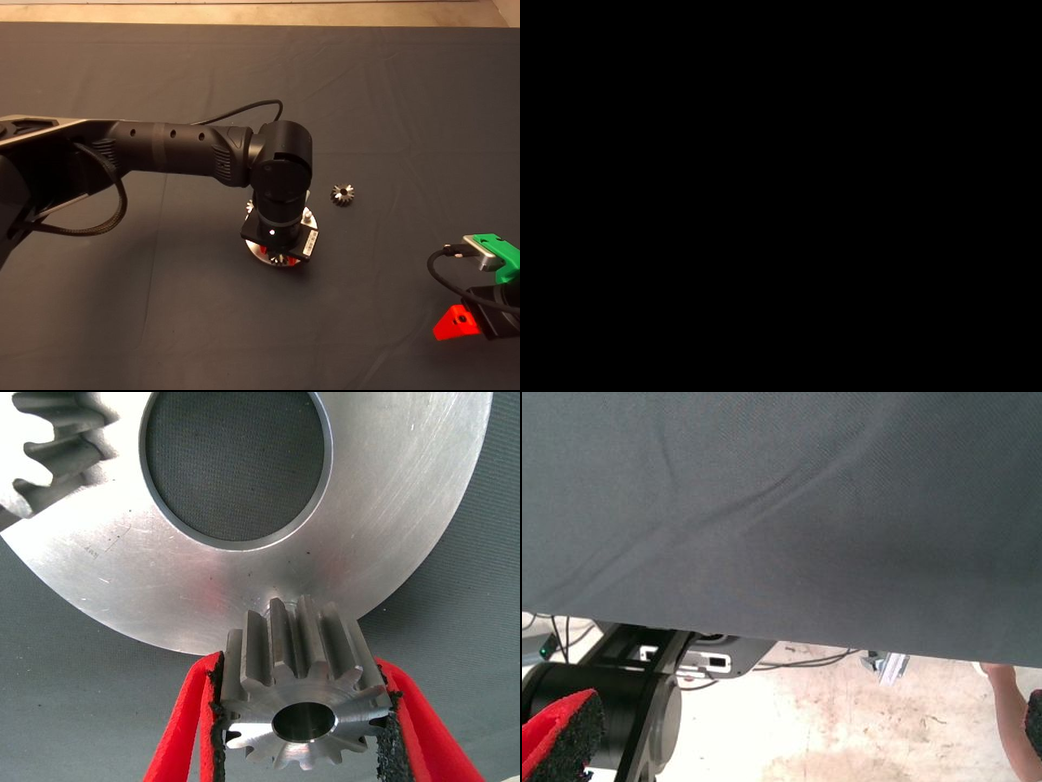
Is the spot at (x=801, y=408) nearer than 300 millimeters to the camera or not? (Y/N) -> Y
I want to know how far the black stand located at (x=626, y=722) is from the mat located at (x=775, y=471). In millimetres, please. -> 401 millimeters
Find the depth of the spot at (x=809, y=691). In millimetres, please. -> 1629 millimeters
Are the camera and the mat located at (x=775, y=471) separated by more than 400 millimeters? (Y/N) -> N
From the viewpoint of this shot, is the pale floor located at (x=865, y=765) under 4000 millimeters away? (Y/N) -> Y
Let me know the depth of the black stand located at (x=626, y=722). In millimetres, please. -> 483 millimeters
